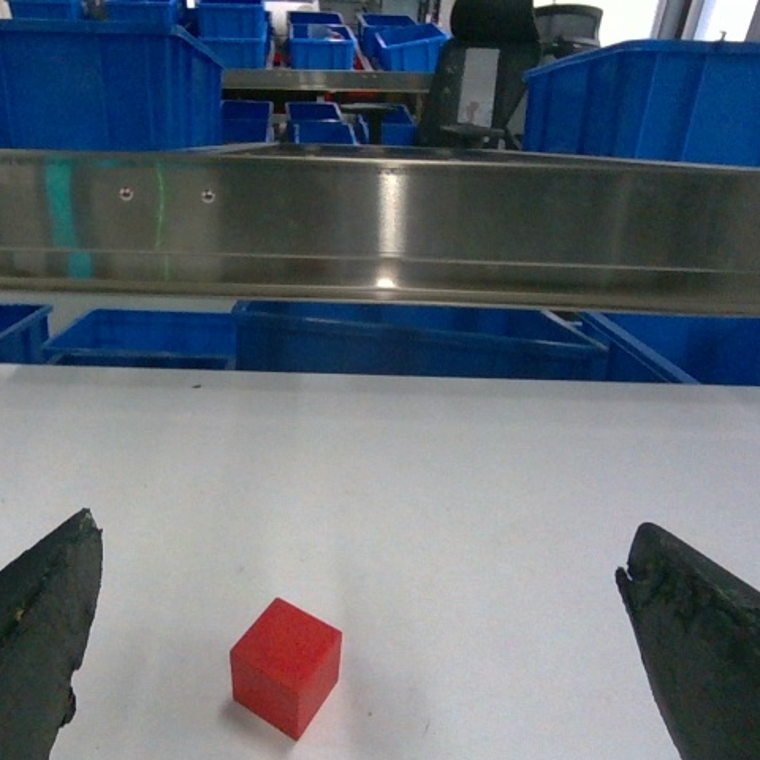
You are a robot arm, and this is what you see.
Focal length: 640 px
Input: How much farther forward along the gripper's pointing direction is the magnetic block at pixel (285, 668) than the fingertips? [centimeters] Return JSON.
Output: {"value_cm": 8.7}
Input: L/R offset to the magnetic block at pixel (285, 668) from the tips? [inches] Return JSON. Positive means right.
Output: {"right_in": -0.7}
